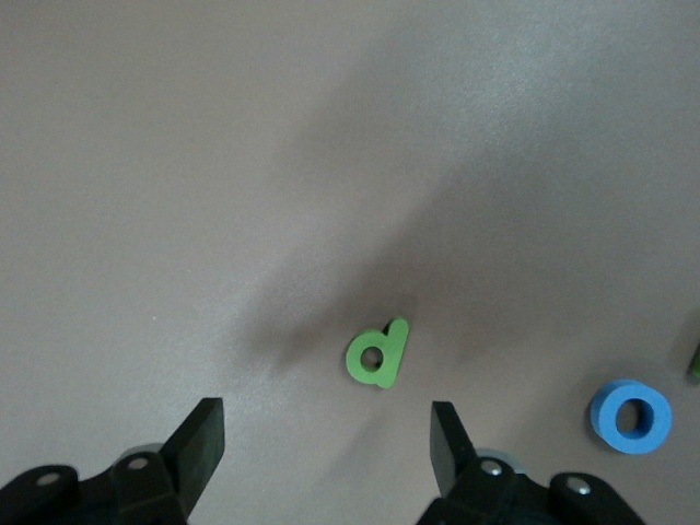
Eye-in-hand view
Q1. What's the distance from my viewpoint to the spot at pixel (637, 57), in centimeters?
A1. Somewhere near 19.2 cm.

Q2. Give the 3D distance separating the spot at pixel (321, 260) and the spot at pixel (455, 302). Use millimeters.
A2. approx 66 mm

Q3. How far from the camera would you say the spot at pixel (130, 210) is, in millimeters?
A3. Its depth is about 198 mm.

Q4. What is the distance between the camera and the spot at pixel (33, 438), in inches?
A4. Looks like 8.0 in.

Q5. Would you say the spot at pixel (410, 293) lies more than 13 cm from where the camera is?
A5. yes

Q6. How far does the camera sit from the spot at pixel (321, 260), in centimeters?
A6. 19.8 cm.

